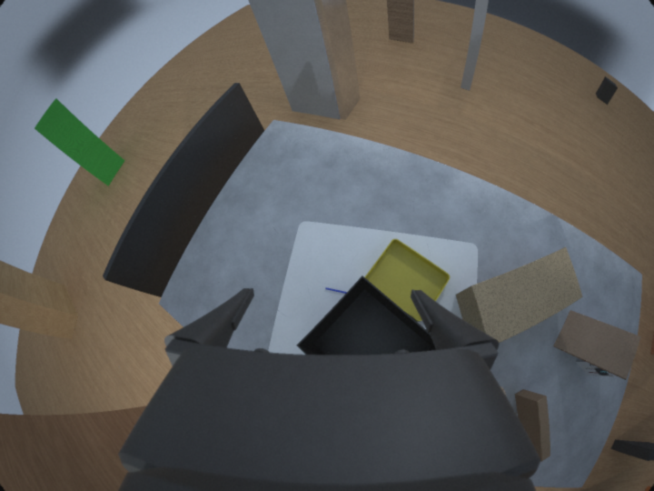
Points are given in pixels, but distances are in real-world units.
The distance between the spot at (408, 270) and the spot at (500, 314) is 6.6 inches.
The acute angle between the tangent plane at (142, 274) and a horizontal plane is 90 degrees.
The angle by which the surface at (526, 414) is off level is 90 degrees.
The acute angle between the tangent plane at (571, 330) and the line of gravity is 44 degrees.
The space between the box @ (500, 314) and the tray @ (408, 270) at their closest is 1.0 inches.
